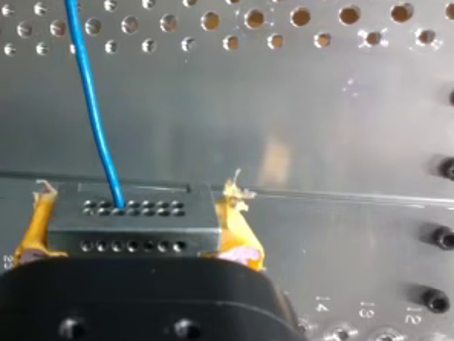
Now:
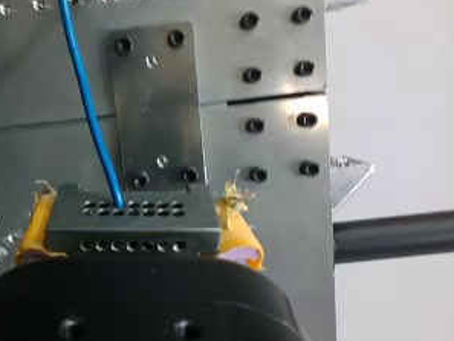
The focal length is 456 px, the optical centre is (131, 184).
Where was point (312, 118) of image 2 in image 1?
out of view
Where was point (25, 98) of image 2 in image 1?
out of view
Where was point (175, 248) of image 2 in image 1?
moved
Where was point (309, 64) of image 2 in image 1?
out of view
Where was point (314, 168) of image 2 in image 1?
out of view
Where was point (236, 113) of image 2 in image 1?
out of view
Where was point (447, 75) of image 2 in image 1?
out of view
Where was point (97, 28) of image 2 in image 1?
out of view
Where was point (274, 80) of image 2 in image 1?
out of view
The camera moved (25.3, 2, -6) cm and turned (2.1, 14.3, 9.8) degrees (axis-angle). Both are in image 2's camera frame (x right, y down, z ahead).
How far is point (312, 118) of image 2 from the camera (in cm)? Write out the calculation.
Same point in image 1: out of view, so can't triangulate
Depth ≈ 27.6 cm
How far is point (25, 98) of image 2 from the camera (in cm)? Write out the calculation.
Same point in image 1: out of view, so can't triangulate
Depth ≈ 28.2 cm
